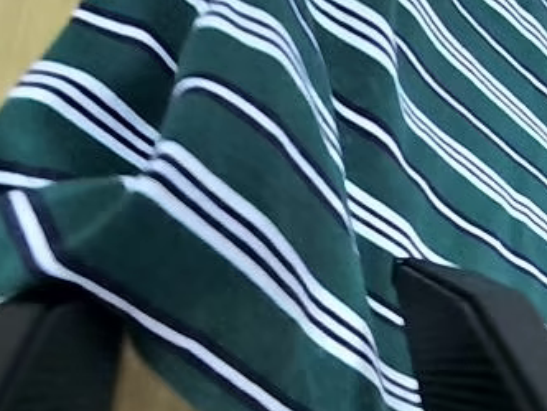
### Can you tell how far the point at (247, 203) is from the camera?
About 0.095 metres

### Could you work out the distance between the point at (247, 203) and point (516, 301)?
About 0.048 metres

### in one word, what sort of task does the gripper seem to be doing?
folding

### Is point (422, 273) less than 0.06 metres out from the lens?
No

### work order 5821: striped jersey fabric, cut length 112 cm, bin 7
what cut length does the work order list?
112 cm

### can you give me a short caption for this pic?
gripper handling green striped fabric

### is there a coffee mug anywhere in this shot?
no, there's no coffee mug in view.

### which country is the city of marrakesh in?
marrakesh is in morocco.

